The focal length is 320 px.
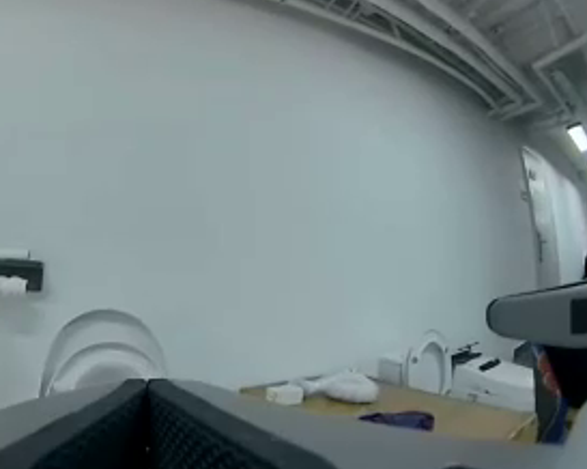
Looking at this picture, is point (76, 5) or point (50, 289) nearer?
point (50, 289)

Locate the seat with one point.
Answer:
(95, 351)

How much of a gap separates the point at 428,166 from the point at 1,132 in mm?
2327

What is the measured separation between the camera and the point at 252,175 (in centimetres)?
134.3

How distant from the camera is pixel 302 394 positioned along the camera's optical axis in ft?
3.69

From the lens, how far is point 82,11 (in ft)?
3.20

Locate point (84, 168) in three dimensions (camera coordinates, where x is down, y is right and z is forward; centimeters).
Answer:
(-23.0, -68.1, 92.3)

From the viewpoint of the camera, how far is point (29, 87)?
81.8 centimetres

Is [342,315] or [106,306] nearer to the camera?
[106,306]

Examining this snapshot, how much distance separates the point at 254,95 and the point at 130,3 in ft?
2.30

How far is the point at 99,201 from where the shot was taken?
3.099 feet

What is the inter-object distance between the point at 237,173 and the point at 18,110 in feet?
2.87

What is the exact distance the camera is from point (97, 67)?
990 millimetres

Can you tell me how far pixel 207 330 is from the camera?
3.717 ft

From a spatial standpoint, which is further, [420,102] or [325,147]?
[420,102]

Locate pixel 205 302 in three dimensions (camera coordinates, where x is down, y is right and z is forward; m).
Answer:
(0.248, -0.303, 1.141)

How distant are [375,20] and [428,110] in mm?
730

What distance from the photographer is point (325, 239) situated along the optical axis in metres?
1.54
